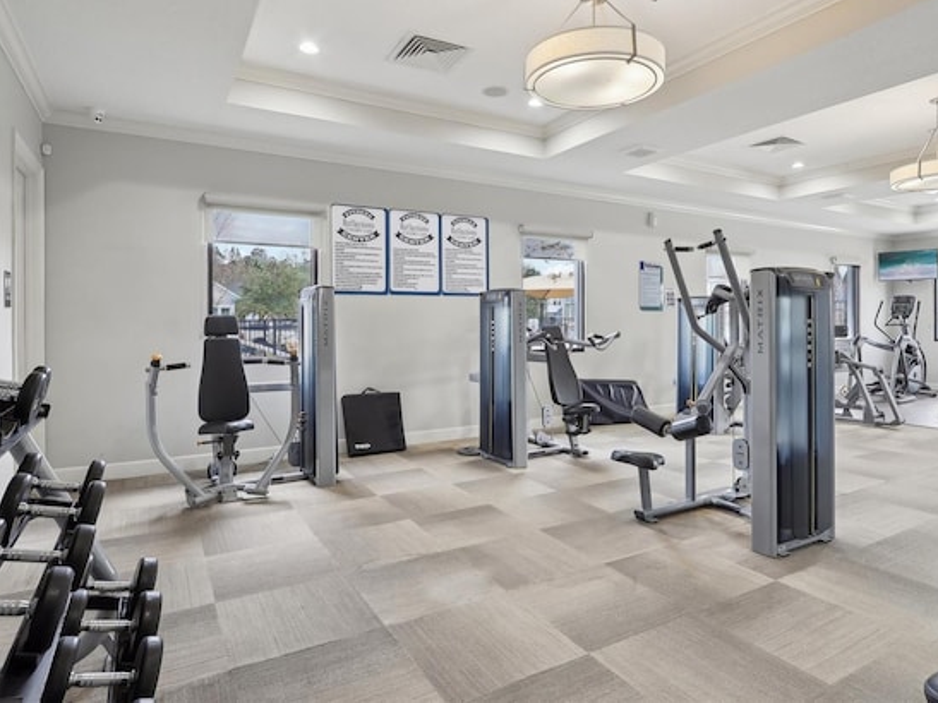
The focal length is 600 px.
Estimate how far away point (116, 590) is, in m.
1.708
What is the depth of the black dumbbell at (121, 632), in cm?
149.2
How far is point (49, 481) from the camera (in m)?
2.033
